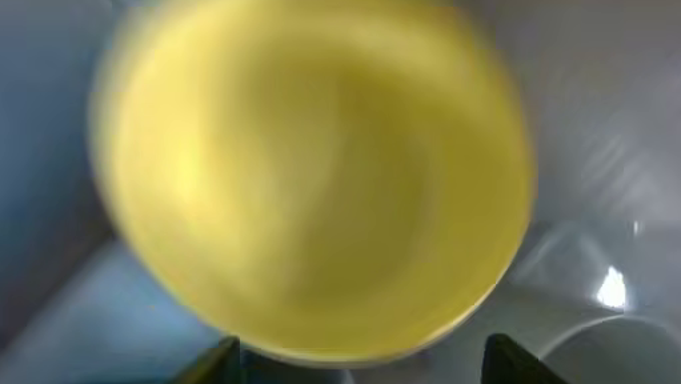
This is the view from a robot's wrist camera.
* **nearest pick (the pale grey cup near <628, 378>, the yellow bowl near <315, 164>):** the yellow bowl
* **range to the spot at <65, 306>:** 18.3 cm
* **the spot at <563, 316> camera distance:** 21.1 cm
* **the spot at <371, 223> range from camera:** 16.8 cm
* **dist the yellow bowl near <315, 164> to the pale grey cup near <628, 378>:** 20.3 cm
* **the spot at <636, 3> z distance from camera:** 20.5 cm
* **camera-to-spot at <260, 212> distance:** 16.6 cm
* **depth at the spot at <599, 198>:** 21.0 cm
